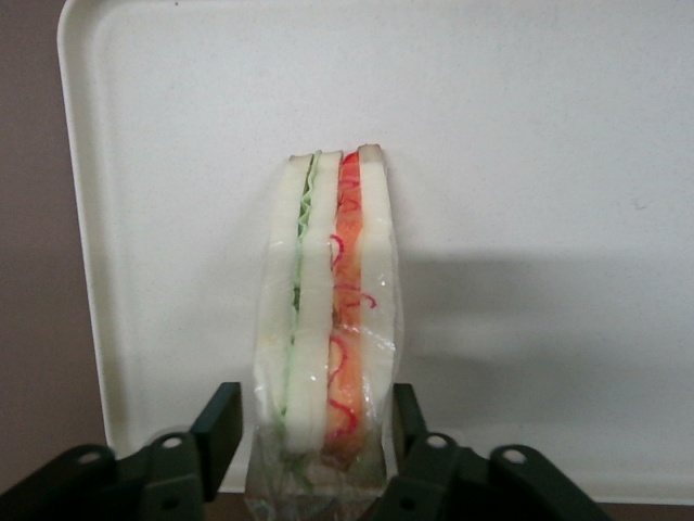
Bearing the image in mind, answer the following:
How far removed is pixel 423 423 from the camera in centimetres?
12.6

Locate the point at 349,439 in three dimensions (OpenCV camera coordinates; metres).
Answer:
(0.000, 0.056, 0.136)

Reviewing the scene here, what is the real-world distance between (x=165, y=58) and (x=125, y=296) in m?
0.124

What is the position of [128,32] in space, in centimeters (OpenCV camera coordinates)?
(-10.7, -11.3, 20.1)

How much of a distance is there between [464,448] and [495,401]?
0.122 m

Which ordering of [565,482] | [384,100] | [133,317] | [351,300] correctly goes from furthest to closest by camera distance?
[133,317] → [384,100] → [351,300] → [565,482]

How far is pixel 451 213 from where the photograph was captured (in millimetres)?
210

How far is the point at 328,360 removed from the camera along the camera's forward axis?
140mm

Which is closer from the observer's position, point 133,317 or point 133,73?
point 133,73

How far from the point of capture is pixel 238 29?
0.199 meters

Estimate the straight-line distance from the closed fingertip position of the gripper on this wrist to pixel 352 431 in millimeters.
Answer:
31

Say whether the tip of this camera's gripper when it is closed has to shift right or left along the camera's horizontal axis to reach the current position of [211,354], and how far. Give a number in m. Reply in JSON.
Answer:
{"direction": "left", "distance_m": 0.063}

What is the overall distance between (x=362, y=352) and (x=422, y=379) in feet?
0.319

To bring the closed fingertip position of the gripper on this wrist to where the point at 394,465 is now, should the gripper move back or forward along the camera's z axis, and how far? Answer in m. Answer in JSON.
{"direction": "forward", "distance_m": 0.025}

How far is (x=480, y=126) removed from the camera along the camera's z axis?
0.664 ft

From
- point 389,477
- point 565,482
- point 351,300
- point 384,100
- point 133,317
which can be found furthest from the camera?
point 133,317

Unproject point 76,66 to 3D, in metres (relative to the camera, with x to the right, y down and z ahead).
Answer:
(-0.134, -0.098, 0.205)

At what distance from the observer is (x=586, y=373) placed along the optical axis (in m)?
0.222

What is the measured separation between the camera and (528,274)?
0.702ft

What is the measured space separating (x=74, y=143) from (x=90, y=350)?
11.2 centimetres

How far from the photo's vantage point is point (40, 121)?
0.212 meters

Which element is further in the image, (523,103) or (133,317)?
(133,317)

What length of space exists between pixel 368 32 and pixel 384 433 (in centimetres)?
17.7

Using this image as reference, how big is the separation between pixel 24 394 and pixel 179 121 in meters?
0.182

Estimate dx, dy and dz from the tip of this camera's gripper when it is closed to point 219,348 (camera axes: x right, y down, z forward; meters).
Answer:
(-0.059, -0.007, 0.065)

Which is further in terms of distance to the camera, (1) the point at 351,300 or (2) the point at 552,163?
(2) the point at 552,163

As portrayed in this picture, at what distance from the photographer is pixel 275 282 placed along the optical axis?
15.3 cm
